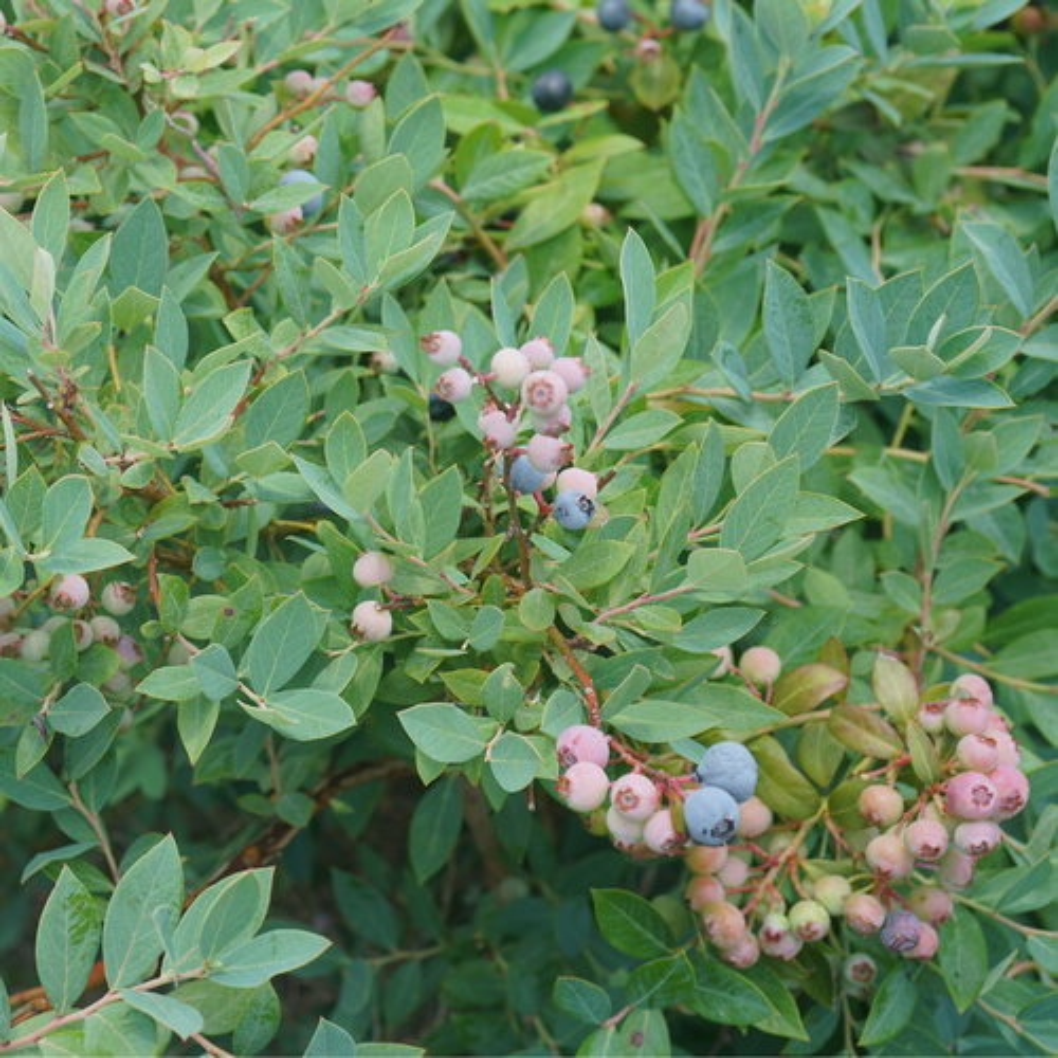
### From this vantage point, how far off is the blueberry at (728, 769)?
Roughly 18.9 inches

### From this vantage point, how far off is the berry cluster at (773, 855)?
Roughly 21.7 inches

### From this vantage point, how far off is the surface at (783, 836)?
Roughly 22.0 inches

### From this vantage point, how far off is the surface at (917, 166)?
Roughly 26.7 inches

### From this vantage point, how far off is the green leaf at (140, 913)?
Roughly 18.2 inches

